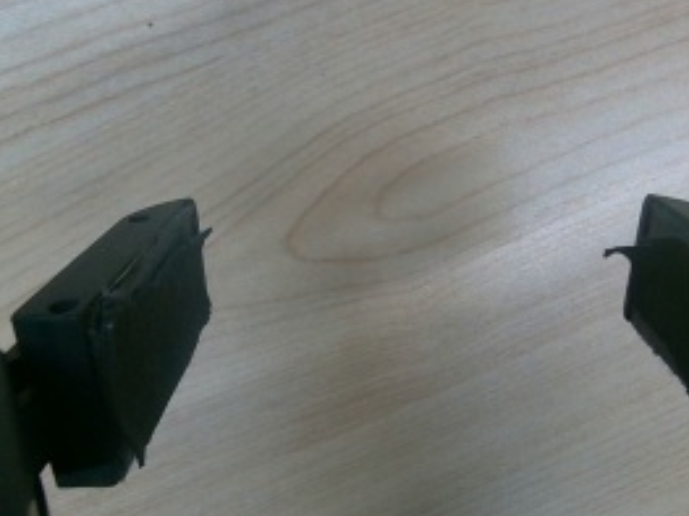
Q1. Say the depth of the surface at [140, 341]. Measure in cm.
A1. 7.9 cm

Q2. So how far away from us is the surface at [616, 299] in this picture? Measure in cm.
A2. 13.7 cm

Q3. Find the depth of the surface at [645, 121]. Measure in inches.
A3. 5.0 in

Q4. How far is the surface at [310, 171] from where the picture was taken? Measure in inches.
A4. 5.1 in

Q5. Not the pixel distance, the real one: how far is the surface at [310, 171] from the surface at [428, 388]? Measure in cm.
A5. 6.0 cm

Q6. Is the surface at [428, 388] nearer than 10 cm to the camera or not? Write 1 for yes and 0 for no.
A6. 0

